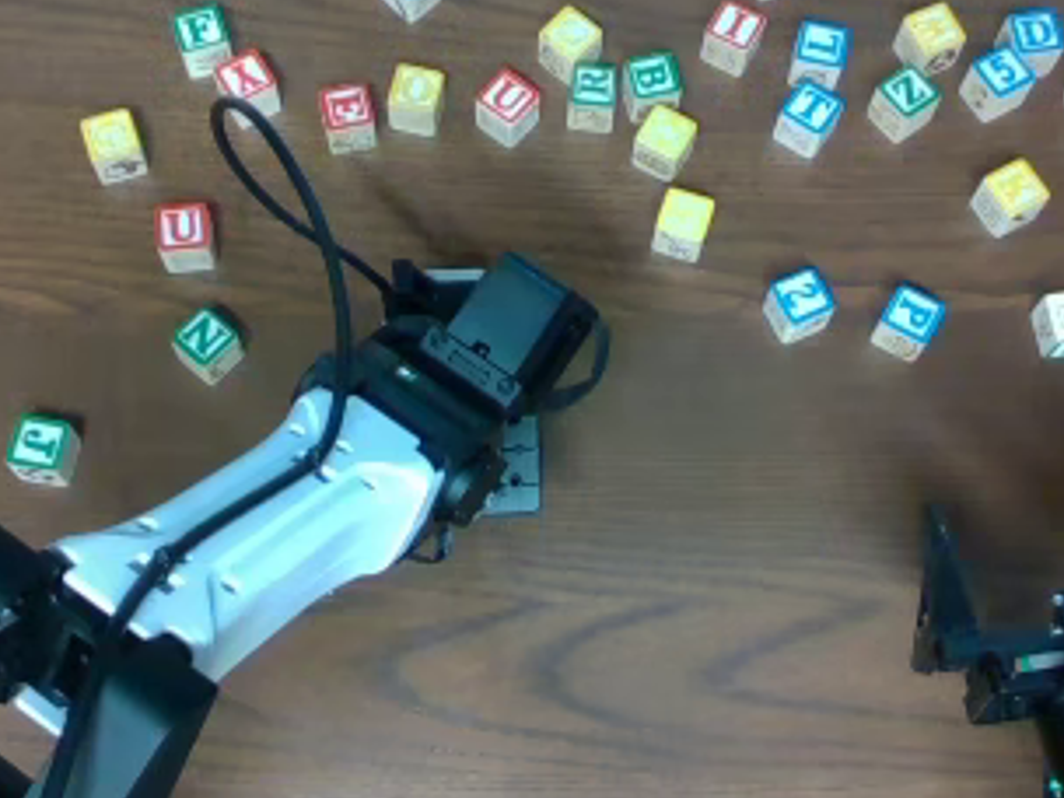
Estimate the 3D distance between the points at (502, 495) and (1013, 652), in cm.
26.0
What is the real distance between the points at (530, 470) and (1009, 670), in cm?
25.3
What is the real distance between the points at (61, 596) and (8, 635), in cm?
2.9
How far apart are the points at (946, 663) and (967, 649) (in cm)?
1.9
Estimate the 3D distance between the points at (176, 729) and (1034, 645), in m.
0.41
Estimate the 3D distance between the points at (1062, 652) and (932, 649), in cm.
5.4
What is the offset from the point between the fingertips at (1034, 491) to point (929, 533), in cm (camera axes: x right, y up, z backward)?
-5.1, -2.0, 0.2
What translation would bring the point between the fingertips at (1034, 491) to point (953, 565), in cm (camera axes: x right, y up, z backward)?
-4.8, -3.2, 3.4
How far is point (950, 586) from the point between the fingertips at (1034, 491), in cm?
7.8
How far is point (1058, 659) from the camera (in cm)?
69.2
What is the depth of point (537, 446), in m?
0.82
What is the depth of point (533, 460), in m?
0.82
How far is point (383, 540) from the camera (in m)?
0.60
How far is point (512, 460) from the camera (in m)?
0.82
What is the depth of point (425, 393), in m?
0.65
